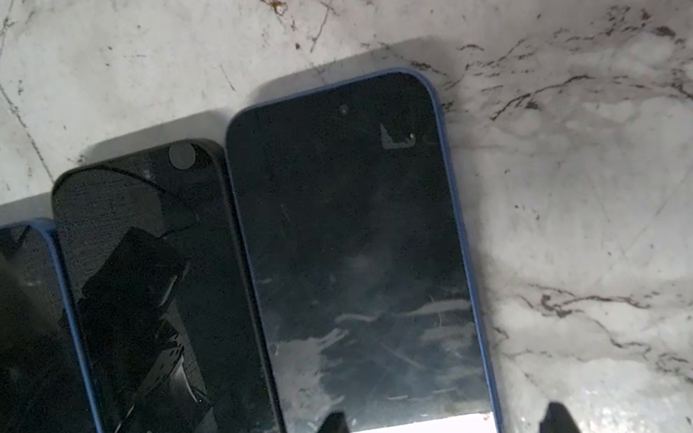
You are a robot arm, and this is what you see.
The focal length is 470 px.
[request] Please determine how far apart the spot at (x=491, y=38) and the spot at (x=360, y=430) are. In m, please. A rough figure will do. Answer in JSON.
[reply] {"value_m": 0.12}
[request] What's the extra depth of the spot at (x=307, y=421) beyond the spot at (x=653, y=352)? In m, please. A rough figure will do. Answer in JSON.
[reply] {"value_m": 0.04}
[request] For this photo, is the spot at (x=360, y=430) or the spot at (x=600, y=201) closer to the camera? Answer in JSON.
[reply] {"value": "spot at (x=600, y=201)"}
[request] From the camera's point of view, is the spot at (x=487, y=139) more than 0.3 m away? Answer in JSON.
[reply] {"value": false}
[request] How far back from the lens is the spot at (x=21, y=262)? In m, please. A rough figure will do. Answer in JSON.
[reply] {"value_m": 0.20}
[request] Please give distance of the spot at (x=21, y=262) from the spot at (x=600, y=201). In m, please. A rough figure will do. Answer in JSON.
[reply] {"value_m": 0.20}
[request] how far is it the spot at (x=307, y=421) to the spot at (x=487, y=139)
In m, please. A rough figure will do. Answer in JSON.
[reply] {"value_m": 0.10}
